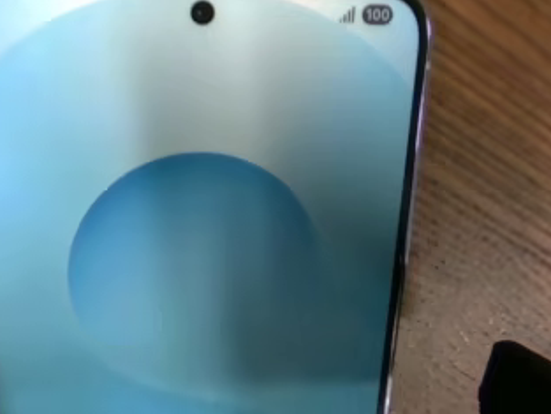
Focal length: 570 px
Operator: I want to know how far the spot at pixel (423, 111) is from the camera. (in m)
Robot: About 0.101 m from the camera.
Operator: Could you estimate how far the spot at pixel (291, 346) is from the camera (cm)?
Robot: That's 10.3 cm.
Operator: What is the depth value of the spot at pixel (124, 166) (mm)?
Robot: I'd estimate 87 mm.
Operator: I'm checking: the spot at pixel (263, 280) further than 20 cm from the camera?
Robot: No
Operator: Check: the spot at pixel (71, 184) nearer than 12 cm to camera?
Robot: Yes
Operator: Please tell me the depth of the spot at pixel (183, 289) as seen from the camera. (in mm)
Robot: Estimated at 95 mm.
